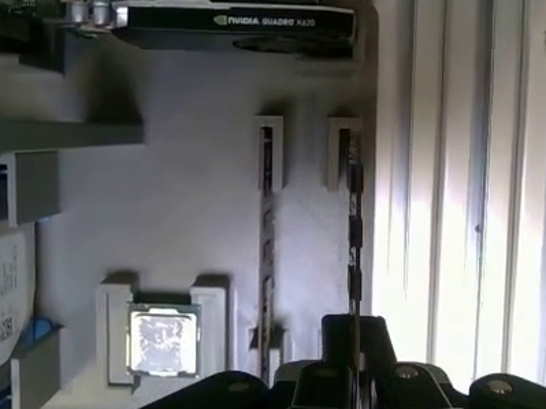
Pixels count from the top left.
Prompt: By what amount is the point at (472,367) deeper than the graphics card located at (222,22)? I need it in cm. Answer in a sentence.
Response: The front-to-back separation from the graphics card located at (222,22) back to the point at (472,367) is 9.1 centimetres.

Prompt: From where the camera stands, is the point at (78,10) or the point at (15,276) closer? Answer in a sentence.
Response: Between the point at (15,276) and the point at (78,10), the nearer to the camera turns out to be the point at (78,10).

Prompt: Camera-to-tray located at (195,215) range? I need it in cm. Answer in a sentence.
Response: By my estimate, the tray located at (195,215) is 27.9 centimetres from the camera.

